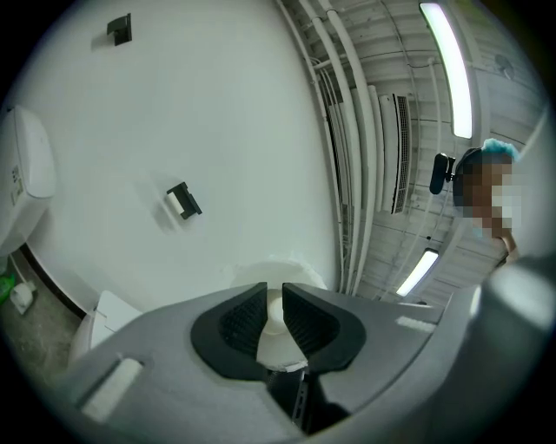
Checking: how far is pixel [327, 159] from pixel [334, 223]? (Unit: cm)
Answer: approximately 107.1 centimeters
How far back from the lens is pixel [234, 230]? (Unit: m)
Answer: approximately 0.917 meters
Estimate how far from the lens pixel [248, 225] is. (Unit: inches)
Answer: approximately 39.1 inches
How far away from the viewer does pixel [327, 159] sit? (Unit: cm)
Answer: approximately 158.8 centimeters
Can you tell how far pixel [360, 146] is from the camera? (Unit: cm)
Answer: approximately 125.4 centimeters
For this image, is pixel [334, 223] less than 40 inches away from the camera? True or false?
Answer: false
